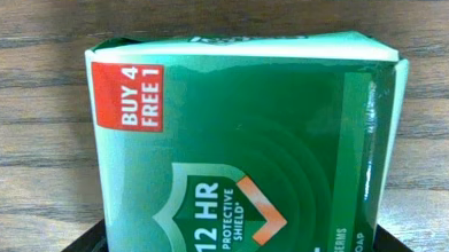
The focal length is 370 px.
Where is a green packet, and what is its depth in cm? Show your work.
Pixel: (245, 121)
Opposite edges: (101, 174), (387, 166)
Size in pixels = sqrt((387 - 101)^2 + (174 - 166)^2) = 286 px
True size: about 5.1 cm
Distance = focal length * true size / size in pixels = 370 * 5.1 / 286 = 6.6 cm
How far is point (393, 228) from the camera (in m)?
0.098
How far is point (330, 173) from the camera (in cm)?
6.4
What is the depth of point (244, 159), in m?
0.063
